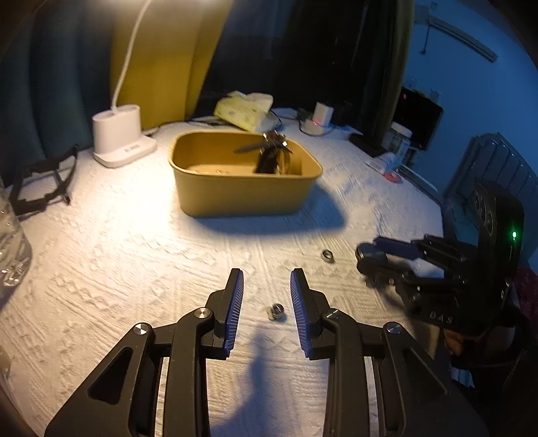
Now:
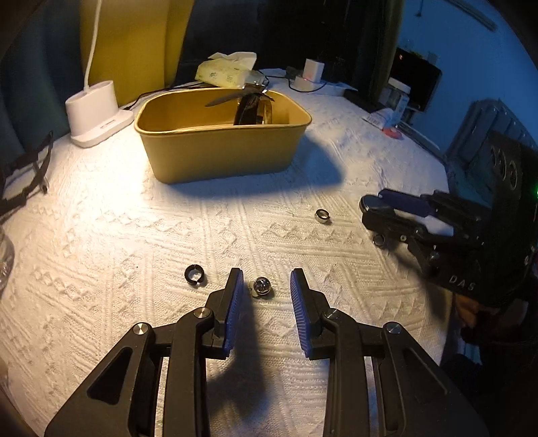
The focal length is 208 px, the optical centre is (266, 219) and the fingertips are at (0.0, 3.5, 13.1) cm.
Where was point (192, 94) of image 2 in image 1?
[217, 135]
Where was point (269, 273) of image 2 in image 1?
[282, 301]
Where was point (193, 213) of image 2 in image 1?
[217, 246]
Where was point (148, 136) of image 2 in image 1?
[182, 173]
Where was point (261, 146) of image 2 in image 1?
[278, 193]
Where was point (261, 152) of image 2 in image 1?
[278, 198]
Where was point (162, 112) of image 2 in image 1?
[188, 148]
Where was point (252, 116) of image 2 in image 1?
[271, 164]
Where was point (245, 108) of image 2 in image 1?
[266, 157]
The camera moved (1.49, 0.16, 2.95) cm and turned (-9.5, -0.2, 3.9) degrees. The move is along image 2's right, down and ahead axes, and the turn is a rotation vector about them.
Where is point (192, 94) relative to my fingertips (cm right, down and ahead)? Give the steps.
Same point in image 1: (217, 135)
Lens distortion: too large to triangulate
Estimated depth ≈ 20.3 cm
Right of the camera ≈ -8.7 cm
Down from the camera ≈ -14.8 cm
From the fingertips = (right, down, depth) − fingertips = (-8.7, -14.8, 20.3) − (0.0, 3.5, 13.1) = (-8.7, -18.3, 7.2) cm
Between the fingers? no
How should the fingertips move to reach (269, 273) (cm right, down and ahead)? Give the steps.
Same point in image 1: (282, 301)
Lens distortion: too large to triangulate
Estimated depth ≈ 13.5 cm
Right of the camera = (x − centre x) × depth ÷ focal length = (269 − 266) × 13.5 ÷ 208 = 0.2 cm
Down from the camera = (y − centre y) × depth ÷ focal length = (273 − 219) × 13.5 ÷ 208 = 3.5 cm
From the fingertips = (right, down, depth) − fingertips = (0.2, 3.5, 13.5) − (0.0, 3.5, 13.1) = (0.2, 0.0, 0.4) cm
Between the fingers? yes
